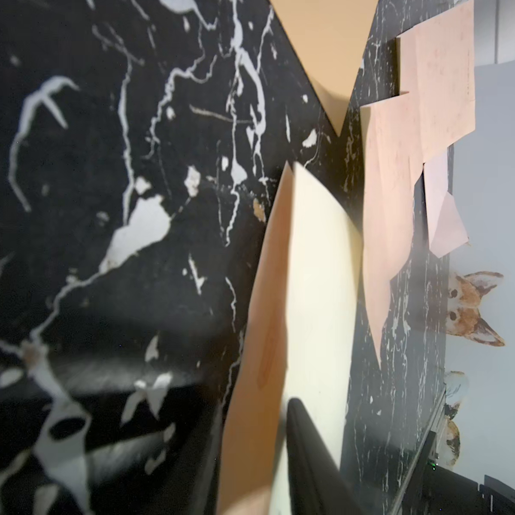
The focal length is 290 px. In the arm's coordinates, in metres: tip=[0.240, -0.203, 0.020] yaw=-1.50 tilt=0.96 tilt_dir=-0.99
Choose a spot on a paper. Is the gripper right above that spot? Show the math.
Paper: at (325, 25)
Going straight down, the gripper lands at: (236, 404)
Gap right in the picture ≈ 0.069 m
Gap up in the picture ≈ 0.154 m
Picture right, in the arm's axes = (cos(yaw), sin(yaw)) = (cos(-1.50), sin(-1.50)) = (0.071, -0.997)
Picture up, in the arm's axes = (-sin(yaw), cos(yaw)) = (0.997, 0.071)
Move = gap right × picture right + gap up × picture up = 0.069 × (0.071, -0.997) + 0.154 × (0.997, 0.071) = (0.158, -0.058) m
Target = tip + move = (0.240, -0.203) + (0.158, -0.058) = (0.398, -0.261) m
Length of the move = √(0.158² + (-0.058)²) = 0.168 m
Lined up (within 0.02 m)? 0.168 ≥ 0.02, so no
